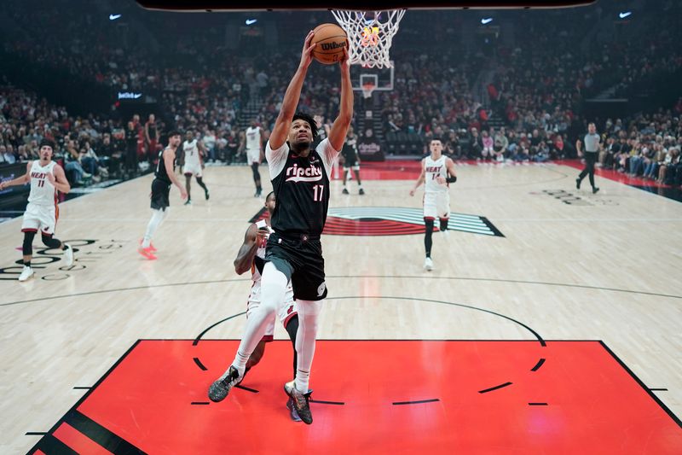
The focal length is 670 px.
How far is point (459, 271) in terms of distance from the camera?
28.5ft

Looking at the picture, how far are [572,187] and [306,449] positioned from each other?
14239mm

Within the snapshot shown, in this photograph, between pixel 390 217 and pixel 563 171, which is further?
pixel 563 171

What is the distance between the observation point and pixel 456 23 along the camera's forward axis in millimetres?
31688

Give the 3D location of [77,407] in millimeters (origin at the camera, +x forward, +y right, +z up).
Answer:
(4672, -1843, -1256)

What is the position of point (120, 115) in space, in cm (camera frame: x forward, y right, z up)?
(2531, -834, 423)

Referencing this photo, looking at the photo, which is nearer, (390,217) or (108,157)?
(390,217)

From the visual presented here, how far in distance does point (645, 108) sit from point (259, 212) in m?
18.4

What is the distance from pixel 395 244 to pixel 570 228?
3.35 m

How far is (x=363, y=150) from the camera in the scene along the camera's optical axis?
24219 millimetres

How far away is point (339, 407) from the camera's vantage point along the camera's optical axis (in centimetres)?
465

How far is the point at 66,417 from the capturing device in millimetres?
4535

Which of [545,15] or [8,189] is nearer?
[8,189]

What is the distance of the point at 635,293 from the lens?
7.63 meters

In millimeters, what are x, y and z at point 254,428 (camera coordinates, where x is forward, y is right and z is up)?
(4340, -561, -1300)

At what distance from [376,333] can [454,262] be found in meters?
3.22

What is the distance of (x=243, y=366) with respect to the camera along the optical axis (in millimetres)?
4188

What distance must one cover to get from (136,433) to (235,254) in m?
5.40

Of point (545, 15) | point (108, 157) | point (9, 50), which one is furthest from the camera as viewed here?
point (545, 15)

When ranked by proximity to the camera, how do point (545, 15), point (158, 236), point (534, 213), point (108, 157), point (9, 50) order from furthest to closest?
point (545, 15) → point (9, 50) → point (108, 157) → point (534, 213) → point (158, 236)

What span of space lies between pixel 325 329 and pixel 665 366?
2920mm

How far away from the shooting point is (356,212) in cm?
1323

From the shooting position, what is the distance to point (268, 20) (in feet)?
103
